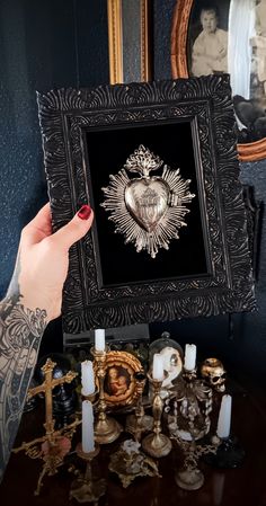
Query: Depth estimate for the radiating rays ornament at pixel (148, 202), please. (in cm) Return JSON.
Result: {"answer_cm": 111.0}
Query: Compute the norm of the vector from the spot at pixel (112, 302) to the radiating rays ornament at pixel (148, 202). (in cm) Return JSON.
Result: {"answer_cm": 15.6}
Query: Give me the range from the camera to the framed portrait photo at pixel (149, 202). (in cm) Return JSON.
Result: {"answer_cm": 111.0}
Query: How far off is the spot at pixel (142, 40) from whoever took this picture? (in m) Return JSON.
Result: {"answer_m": 1.375}
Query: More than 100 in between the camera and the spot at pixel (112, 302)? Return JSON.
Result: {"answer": false}
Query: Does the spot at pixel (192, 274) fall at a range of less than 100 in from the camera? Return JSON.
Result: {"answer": true}
